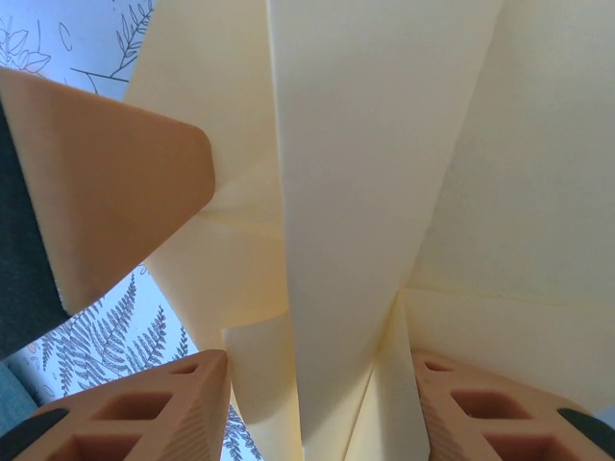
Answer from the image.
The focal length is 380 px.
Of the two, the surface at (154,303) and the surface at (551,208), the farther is the surface at (154,303).
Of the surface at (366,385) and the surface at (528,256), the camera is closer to the surface at (528,256).
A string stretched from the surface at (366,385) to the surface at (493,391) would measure 0.04 meters.
